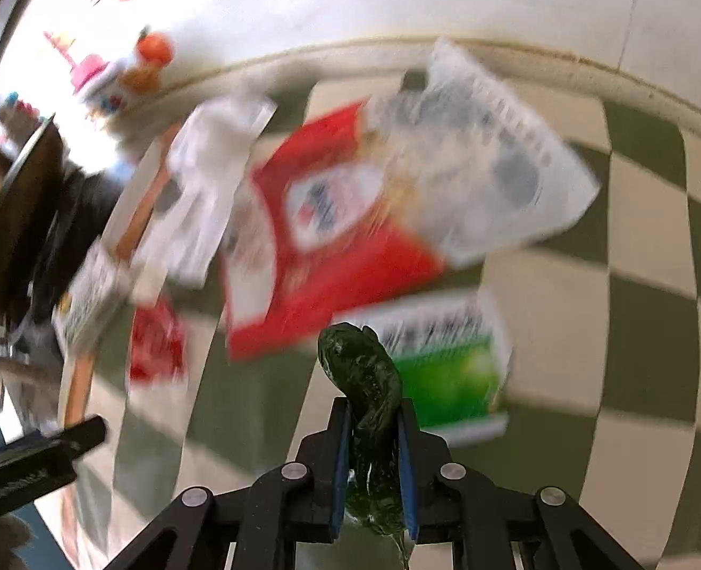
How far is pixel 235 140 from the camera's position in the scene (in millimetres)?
283

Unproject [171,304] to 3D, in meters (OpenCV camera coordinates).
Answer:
(-0.157, 0.014, 0.259)

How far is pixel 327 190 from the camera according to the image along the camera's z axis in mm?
243

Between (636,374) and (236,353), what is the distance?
0.867 ft

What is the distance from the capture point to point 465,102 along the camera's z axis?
0.219m

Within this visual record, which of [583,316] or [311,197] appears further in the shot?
[311,197]

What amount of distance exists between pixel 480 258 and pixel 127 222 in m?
0.382

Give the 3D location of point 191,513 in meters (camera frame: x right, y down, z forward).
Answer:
(-0.036, 0.048, 0.053)

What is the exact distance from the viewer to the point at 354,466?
0.096 m

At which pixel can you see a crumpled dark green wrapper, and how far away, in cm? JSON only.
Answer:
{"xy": [367, 382], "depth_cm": 10.9}

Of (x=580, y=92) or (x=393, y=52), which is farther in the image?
(x=393, y=52)

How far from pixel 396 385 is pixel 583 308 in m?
0.134

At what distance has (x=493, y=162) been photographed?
199 millimetres

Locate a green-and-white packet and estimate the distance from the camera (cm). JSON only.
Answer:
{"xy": [443, 366], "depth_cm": 17.0}

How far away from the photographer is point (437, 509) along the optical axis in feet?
0.194

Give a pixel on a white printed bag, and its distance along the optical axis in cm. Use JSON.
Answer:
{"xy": [487, 159], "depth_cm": 20.3}

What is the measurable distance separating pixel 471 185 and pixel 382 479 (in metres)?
0.184

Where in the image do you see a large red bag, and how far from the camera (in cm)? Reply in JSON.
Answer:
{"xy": [321, 240], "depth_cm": 22.8}

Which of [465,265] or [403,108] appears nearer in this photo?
[465,265]

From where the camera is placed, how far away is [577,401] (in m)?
0.142

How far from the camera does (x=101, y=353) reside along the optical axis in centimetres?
27.0
